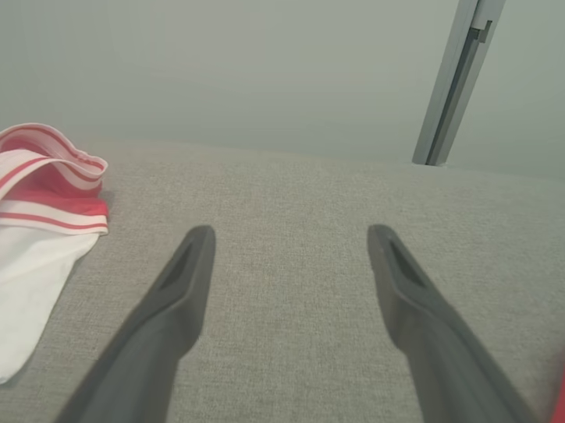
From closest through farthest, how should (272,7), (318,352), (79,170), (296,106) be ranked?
(318,352) → (79,170) → (272,7) → (296,106)

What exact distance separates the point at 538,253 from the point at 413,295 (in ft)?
0.869

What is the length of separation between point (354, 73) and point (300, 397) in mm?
565

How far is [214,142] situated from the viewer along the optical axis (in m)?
0.704

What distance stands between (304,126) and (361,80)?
4.90 inches

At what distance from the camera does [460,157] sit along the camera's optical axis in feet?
2.355

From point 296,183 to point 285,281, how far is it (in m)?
0.133

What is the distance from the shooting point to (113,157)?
1.239ft

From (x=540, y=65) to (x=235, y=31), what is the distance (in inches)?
19.99

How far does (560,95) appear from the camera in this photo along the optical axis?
0.640 meters

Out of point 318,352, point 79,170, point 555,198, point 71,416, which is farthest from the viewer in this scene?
point 555,198

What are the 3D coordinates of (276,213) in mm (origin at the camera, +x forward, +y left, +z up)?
(303, 4, -1)

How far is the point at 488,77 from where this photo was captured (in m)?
0.632

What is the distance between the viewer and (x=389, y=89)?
2.119 feet

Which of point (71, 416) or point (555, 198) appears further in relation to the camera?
point (555, 198)

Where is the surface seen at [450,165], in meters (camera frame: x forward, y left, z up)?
(0.727, -0.325, 0.089)

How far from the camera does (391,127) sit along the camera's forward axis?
68.3 cm

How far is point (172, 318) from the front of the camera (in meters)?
0.076

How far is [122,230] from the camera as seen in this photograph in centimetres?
27.1

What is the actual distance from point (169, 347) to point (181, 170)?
0.988ft

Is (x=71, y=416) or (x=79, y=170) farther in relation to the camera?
(x=79, y=170)

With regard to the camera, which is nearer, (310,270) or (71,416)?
(71,416)

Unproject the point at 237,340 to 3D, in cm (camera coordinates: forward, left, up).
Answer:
(20.2, 2.3, -6.7)
